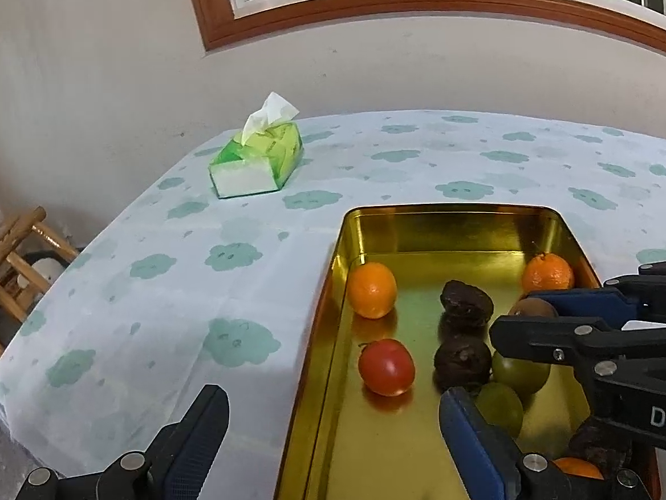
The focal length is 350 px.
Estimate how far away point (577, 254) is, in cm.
19.9
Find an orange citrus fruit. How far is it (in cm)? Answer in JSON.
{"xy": [370, 285], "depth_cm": 23.3}
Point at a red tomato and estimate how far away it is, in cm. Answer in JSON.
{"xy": [386, 362], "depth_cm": 19.1}
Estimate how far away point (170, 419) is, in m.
0.214
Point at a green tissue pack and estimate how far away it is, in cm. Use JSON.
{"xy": [259, 158], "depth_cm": 40.2}
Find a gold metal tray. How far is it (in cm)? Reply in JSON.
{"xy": [366, 480], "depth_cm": 16.7}
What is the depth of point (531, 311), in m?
0.136
